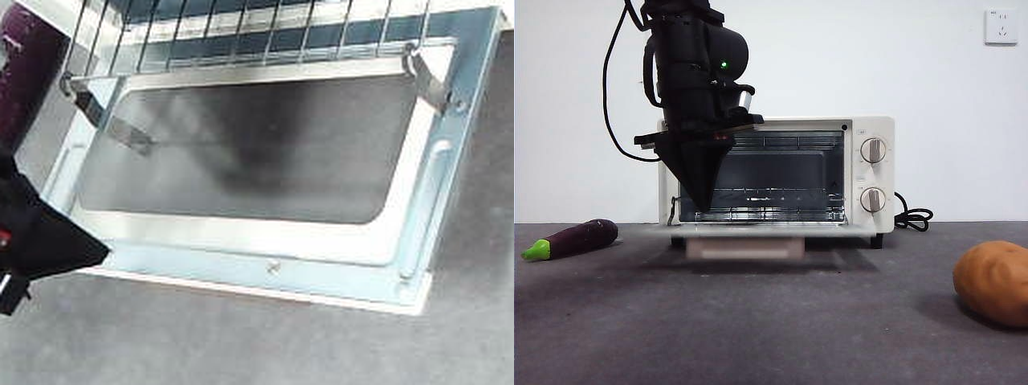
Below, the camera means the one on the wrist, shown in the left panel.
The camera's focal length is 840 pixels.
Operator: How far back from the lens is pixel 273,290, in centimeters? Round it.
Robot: Close to 48 centimeters.
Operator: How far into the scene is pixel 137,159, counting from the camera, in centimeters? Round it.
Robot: 60 centimeters.
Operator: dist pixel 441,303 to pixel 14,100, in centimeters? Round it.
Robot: Approximately 40 centimeters.
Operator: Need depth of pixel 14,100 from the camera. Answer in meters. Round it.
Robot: 0.68 meters.
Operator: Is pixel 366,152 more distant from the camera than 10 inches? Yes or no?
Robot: yes
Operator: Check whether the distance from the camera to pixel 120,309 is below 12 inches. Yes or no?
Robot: no
